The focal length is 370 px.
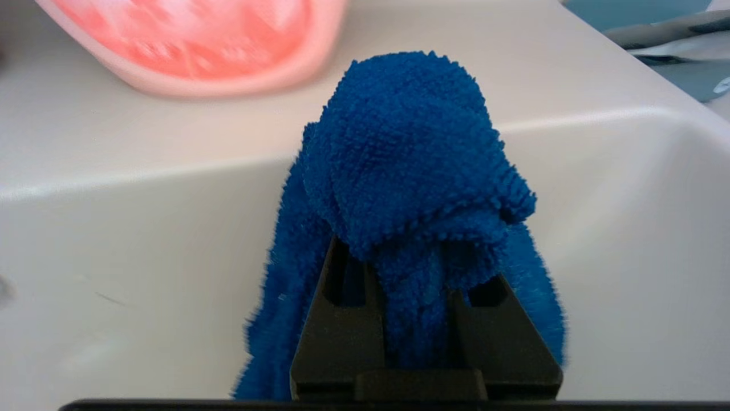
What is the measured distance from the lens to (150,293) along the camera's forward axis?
0.146 meters

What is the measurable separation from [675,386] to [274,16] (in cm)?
20.5

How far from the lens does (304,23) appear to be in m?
0.125

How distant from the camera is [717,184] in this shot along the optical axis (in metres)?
0.143

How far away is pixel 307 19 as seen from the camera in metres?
0.124

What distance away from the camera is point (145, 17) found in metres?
0.120

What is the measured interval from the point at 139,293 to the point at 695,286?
22.1 centimetres

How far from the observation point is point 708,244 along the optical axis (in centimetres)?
14.3

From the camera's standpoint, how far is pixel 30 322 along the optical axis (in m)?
0.143

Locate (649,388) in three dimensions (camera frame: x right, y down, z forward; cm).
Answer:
(11.9, 7.4, 15.2)

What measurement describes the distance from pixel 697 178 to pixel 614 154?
0.101 feet

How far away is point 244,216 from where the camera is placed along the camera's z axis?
142mm

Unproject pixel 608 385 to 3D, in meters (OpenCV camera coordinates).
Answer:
(0.108, 0.078, 0.163)

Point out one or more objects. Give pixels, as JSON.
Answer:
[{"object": "pink soap bottle", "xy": [199, 40]}, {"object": "blue towel", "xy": [405, 172]}]
